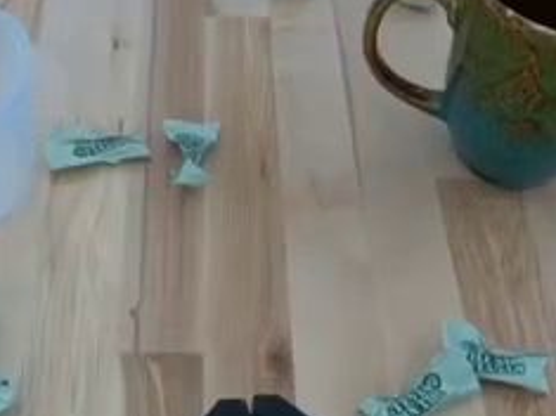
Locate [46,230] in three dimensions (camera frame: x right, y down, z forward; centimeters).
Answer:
(-12.6, 1.2, 40.4)

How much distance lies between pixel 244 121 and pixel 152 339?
159 millimetres

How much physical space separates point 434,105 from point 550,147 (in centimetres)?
7.0

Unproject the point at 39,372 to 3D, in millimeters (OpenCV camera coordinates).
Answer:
(-114, 78, 350)

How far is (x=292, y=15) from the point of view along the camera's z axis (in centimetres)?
53.9

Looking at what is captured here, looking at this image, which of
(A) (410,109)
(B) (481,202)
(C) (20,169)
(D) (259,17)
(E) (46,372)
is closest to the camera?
(E) (46,372)

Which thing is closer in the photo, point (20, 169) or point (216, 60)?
point (20, 169)

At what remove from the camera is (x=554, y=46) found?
0.361 meters

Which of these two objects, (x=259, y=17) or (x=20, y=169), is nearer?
(x=20, y=169)

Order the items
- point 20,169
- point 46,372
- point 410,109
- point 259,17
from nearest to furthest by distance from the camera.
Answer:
point 46,372 < point 20,169 < point 410,109 < point 259,17

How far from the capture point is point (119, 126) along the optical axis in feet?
1.505

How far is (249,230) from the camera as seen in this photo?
416mm

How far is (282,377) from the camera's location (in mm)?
361

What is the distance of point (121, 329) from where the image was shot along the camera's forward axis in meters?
0.369

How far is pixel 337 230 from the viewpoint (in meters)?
0.421

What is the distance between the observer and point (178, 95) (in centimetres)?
47.9

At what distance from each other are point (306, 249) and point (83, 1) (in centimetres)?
25.3

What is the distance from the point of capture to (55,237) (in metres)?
0.402

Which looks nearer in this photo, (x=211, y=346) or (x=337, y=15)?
(x=211, y=346)

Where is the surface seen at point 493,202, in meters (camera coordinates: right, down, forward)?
(0.117, -0.002, 0.445)

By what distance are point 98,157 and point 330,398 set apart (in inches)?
7.50

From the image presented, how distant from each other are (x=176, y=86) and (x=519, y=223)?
0.217m

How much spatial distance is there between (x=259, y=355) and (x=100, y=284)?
0.090 m
